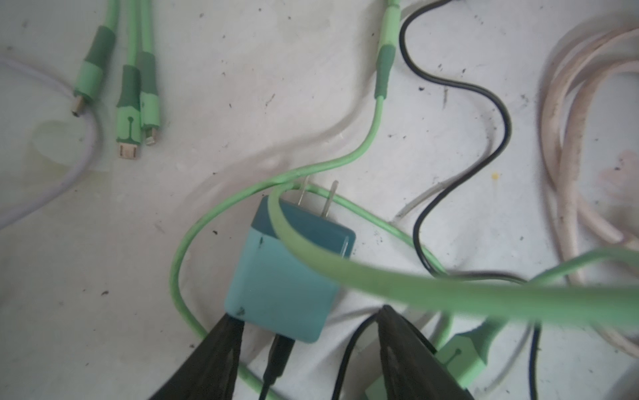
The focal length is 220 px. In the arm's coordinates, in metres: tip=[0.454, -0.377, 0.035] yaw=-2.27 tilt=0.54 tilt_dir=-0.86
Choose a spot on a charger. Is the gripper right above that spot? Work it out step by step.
Charger: at (287, 277)
Spot straight below the gripper: (309, 322)
Gap right in the picture ≈ -0.009 m
Gap up in the picture ≈ 0.020 m
Picture right, in the arm's axes = (cos(yaw), sin(yaw)) = (cos(-2.27), sin(-2.27)) = (-0.644, -0.765)
Picture up, in the arm's axes = (-sin(yaw), cos(yaw)) = (0.765, -0.644)
Move = gap right × picture right + gap up × picture up = -0.009 × (-0.644, -0.765) + 0.020 × (0.765, -0.644) = (0.021, -0.006) m
Goal = tip + move = (0.454, -0.377) + (0.021, -0.006) = (0.475, -0.383) m
Length of the move = √(0.021² + (-0.006)²) = 0.022 m
Lined up (within 0.02 m)? 0.022 ≥ 0.02, so no
